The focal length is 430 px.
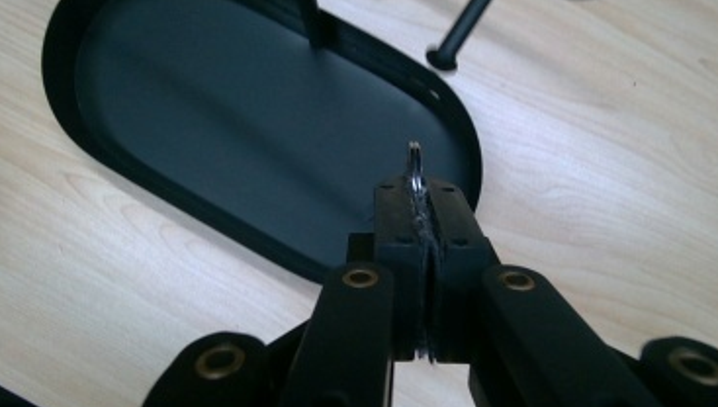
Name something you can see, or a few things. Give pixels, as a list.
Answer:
- thin ring (415, 167)

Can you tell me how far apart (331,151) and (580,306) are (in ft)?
0.66

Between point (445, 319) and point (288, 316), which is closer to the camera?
point (445, 319)

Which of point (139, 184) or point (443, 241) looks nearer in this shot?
point (443, 241)

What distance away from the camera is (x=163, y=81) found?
30.0 centimetres

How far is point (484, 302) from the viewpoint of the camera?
0.236 feet

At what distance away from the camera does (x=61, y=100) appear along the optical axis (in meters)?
0.29

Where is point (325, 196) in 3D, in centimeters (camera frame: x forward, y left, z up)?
(29.1, 2.2, 0.5)

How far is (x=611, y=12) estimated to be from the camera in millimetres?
298

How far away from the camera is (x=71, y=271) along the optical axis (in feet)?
0.97

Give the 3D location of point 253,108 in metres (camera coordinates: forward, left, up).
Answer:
(0.297, 0.073, 0.066)

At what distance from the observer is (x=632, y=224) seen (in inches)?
11.29

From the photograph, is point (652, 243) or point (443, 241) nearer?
point (443, 241)

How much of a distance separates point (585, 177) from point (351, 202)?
0.542ft

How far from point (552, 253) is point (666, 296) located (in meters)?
0.09

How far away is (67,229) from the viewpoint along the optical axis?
0.30 m

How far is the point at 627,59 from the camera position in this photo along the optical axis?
0.968ft

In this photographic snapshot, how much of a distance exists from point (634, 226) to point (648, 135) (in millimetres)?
65
